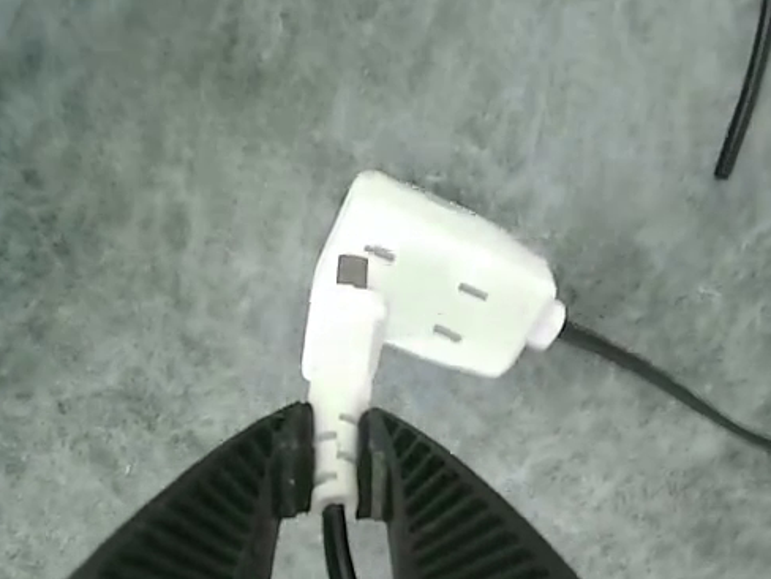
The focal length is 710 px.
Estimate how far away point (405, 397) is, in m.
0.188
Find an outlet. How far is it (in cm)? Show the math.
Position in the image: (471, 298)
Edge pixels: (331, 234), (557, 333)
Apparent span = √((557 − 331)² + (333 − 234)²) = 247 px
Actual span ≈ 5.7 cm
Depth = focal length × actual span / apparent span = 710 × 5.7 / 247 = 16.4 cm
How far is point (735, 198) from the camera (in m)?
0.163
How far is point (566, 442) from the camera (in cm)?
19.3
